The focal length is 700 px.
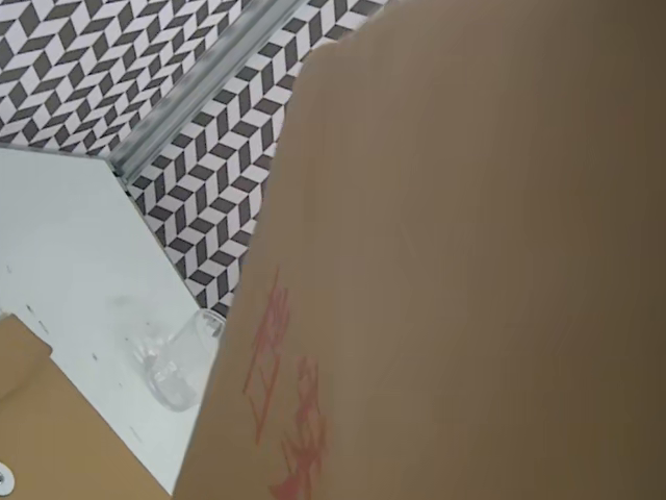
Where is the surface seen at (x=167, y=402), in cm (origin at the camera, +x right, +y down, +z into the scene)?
(-16.5, 14.6, 68.1)

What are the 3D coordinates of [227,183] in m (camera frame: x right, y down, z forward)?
(-0.130, -0.073, 0.870)

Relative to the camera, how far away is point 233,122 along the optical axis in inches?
33.91

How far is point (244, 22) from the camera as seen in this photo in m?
0.832

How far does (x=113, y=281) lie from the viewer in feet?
2.315

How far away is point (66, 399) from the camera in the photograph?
1.878 ft

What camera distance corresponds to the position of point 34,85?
689 millimetres

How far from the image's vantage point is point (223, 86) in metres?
0.862

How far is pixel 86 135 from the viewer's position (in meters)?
0.817

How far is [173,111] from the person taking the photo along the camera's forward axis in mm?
867

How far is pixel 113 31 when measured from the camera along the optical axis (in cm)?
70.2
